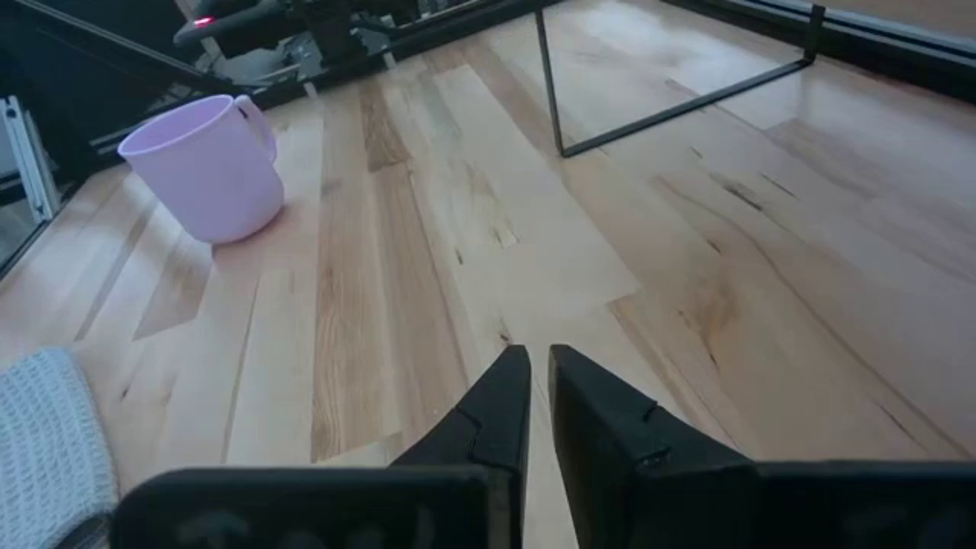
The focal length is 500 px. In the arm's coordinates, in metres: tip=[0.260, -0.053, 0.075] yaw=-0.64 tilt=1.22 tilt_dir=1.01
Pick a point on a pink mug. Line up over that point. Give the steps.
Pink mug: at (202, 151)
Where the gripper would land: (580, 535)
Gap right in the picture ≈ -0.223 m
Gap up in the picture ≈ 0.246 m
Picture right, in the arm's axes = (cos(yaw), sin(yaw)) = (cos(-0.64), sin(-0.64)) = (0.802, -0.597)
Picture up, in the arm's axes = (-sin(yaw), cos(yaw)) = (0.597, 0.802)
Move = gap right × picture right + gap up × picture up = -0.223 × (0.802, -0.597) + 0.246 × (0.597, 0.802) = (-0.032, 0.330) m
New position = tip + move = (0.260, -0.053) + (-0.032, 0.330) = (0.228, 0.277) m
Length of the move = √((-0.032)² + 0.330²) = 0.332 m
Lined up before the move (within 0.02 m)? 0.332 ≥ 0.02, so no
